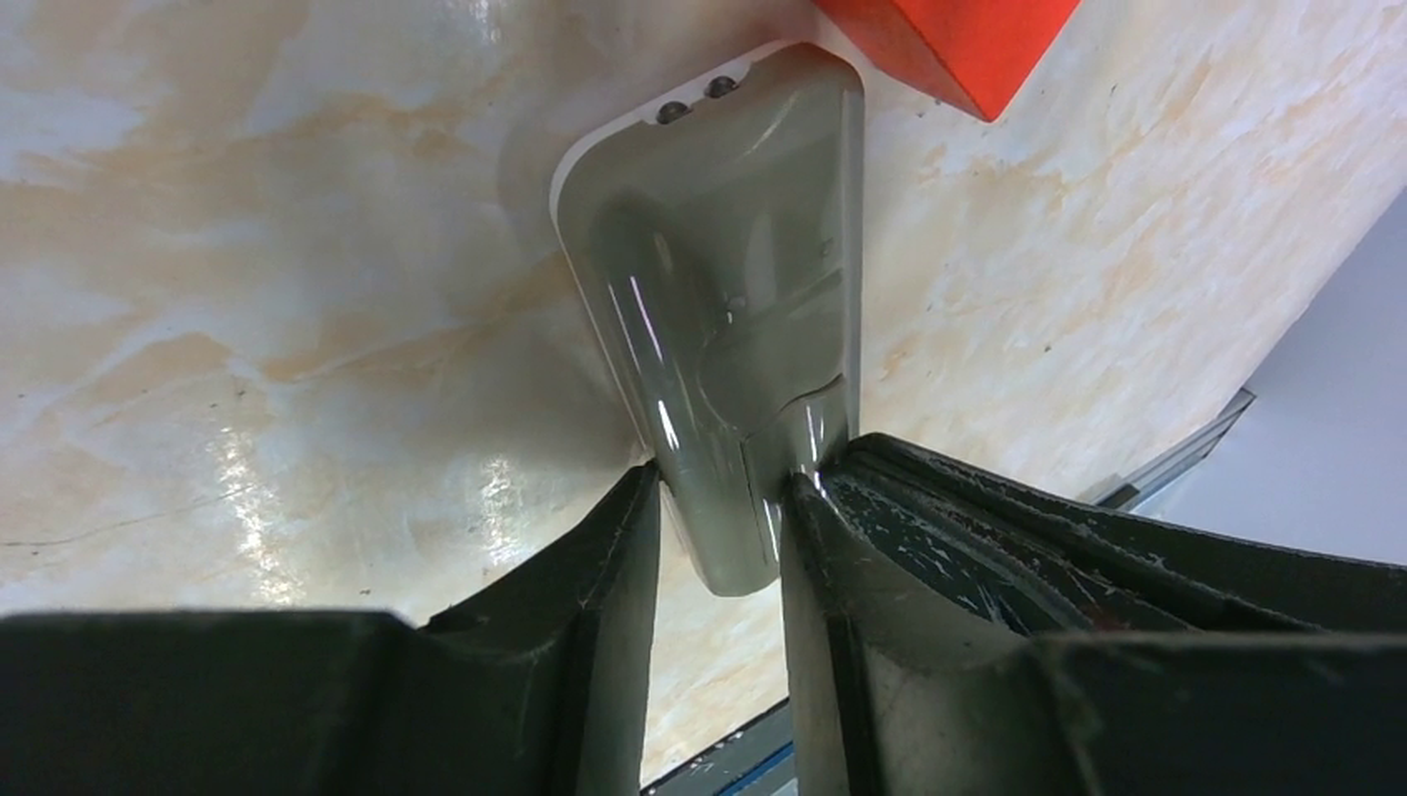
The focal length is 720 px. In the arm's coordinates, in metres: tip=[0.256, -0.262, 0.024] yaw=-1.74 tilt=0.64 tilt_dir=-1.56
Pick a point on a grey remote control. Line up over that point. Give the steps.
Grey remote control: pixel (730, 315)
Spot straight below the gripper: (715, 491)
Gap right in the image ≈ -0.003 m
Gap up in the image ≈ 0.052 m
Image right, in the arm's axes = (cos(yaw), sin(yaw)) = (cos(-1.74), sin(-1.74)) = (-0.168, -0.986)
Image up, in the arm's axes = (-sin(yaw), cos(yaw)) = (0.986, -0.168)
Move = gap right × image right + gap up × image up = -0.003 × (-0.168, -0.986) + 0.052 × (0.986, -0.168) = (0.052, -0.006) m
Goal = tip + move = (0.256, -0.262) + (0.052, -0.006) = (0.308, -0.268) m
Distance to move = √(0.052² + (-0.006)²) = 0.052 m
Already lined up (within 0.02 m)? 0.052 ≥ 0.02, so no
